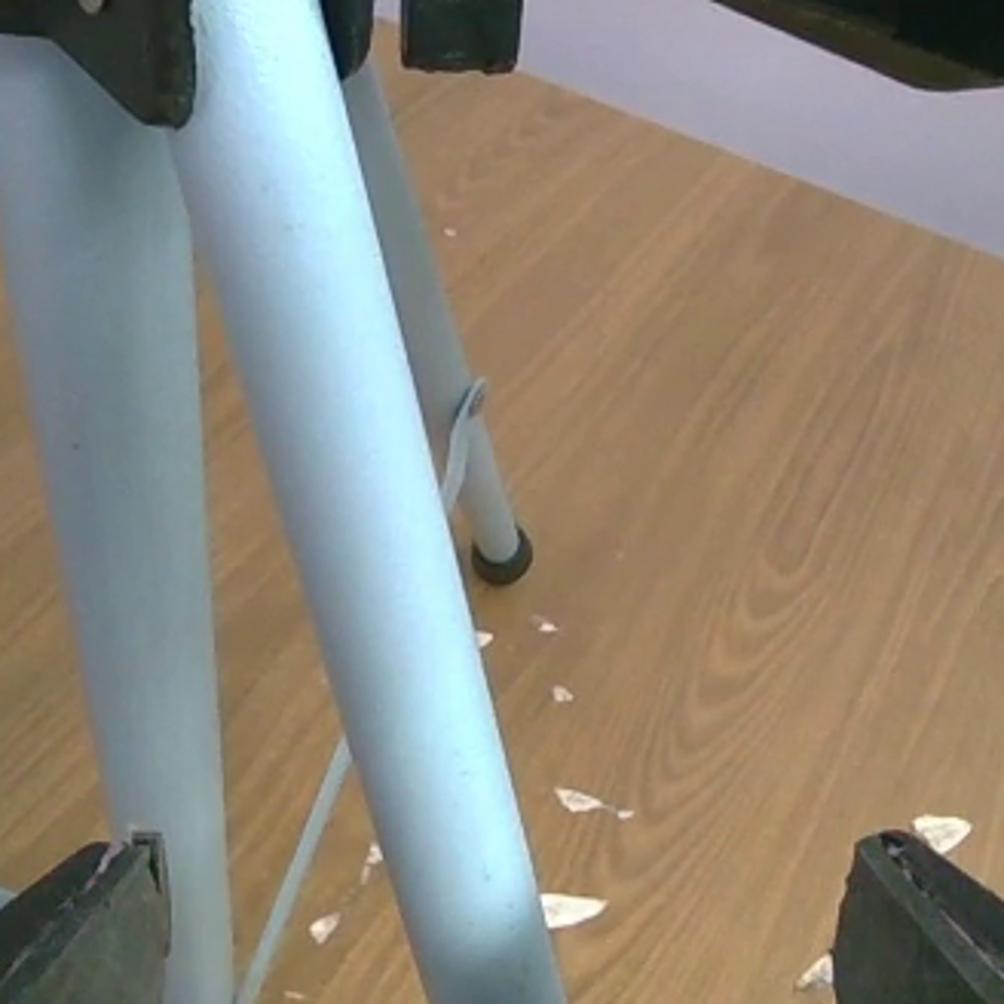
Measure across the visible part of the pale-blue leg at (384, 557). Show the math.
True size ≈ 1.2 cm
Opposite edges: (303, 577), (449, 541)
Apparent size = sqrt((449 - 303)^2 + (577 - 541)^2) = 150 px
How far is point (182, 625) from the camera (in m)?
0.145
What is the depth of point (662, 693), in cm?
37.7
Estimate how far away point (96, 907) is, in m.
0.080
